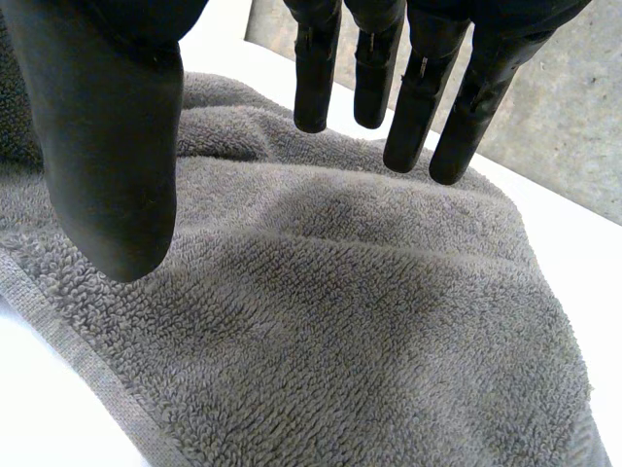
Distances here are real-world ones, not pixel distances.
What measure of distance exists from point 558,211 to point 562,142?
0.395ft

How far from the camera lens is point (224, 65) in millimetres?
638

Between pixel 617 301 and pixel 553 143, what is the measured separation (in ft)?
0.965

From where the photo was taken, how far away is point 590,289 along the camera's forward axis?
1.162 feet

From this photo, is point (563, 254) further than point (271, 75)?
No

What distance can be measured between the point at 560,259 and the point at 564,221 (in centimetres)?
11.8

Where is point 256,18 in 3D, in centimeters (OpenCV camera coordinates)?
(-11.5, -47.2, 85.1)

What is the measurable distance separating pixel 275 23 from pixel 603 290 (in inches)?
30.30

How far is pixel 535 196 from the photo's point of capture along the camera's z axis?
0.530m

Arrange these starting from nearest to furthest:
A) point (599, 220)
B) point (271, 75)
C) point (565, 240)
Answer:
point (565, 240) < point (599, 220) < point (271, 75)

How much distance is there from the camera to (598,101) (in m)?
0.514

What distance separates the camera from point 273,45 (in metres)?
0.841

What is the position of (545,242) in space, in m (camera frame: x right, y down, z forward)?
(0.252, 0.013, 0.403)

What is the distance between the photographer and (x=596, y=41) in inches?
19.72

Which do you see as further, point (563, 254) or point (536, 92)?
point (536, 92)

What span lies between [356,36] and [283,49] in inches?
7.31

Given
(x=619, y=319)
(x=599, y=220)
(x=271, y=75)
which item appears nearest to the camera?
(x=619, y=319)

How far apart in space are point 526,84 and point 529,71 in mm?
17

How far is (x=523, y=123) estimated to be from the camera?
575mm

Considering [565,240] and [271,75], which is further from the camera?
[271,75]

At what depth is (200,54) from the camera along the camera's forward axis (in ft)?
2.154

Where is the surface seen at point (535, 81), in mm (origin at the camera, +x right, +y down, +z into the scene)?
(332, -218, 554)

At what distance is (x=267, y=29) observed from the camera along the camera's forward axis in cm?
84.1
